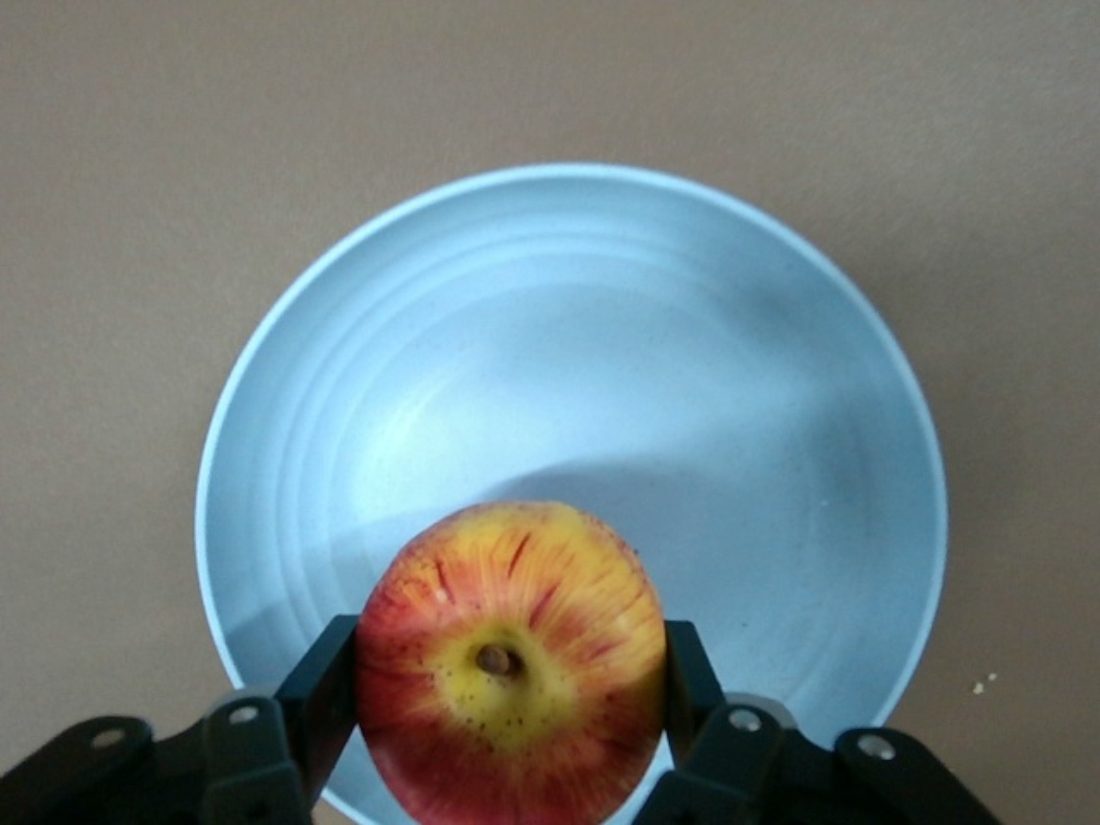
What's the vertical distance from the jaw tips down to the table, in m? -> The tips are 0.043 m up.
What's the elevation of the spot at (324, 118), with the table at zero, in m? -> Its height is 0.000 m.
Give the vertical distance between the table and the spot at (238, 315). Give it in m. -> It's 0.000 m up.
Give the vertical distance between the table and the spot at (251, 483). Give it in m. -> It's 0.017 m up.
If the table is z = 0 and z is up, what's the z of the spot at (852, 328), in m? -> Its height is 0.021 m.
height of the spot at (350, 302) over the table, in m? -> Its height is 0.015 m.
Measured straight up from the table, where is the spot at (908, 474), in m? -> Its height is 0.022 m.
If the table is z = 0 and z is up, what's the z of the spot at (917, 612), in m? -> Its height is 0.026 m.
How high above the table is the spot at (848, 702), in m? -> It's 0.020 m up.
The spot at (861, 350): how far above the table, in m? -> Its height is 0.020 m.
